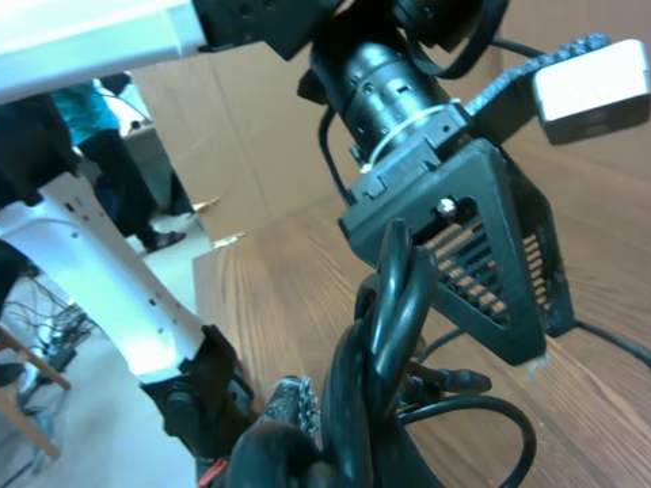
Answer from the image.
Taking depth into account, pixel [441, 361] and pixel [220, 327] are 38.1 cm apart.
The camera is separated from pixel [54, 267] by 36.6 cm.
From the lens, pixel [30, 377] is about 212.8 cm away.
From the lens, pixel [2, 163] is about 31.1 cm away.
